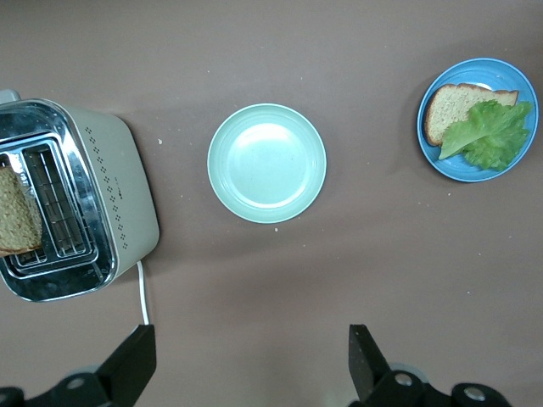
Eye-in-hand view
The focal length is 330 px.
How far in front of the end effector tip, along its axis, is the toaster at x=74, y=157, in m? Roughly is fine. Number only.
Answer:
0.24
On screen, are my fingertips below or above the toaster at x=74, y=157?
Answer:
Below
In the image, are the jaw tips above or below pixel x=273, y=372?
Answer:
Above
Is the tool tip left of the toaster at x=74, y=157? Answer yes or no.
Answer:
No
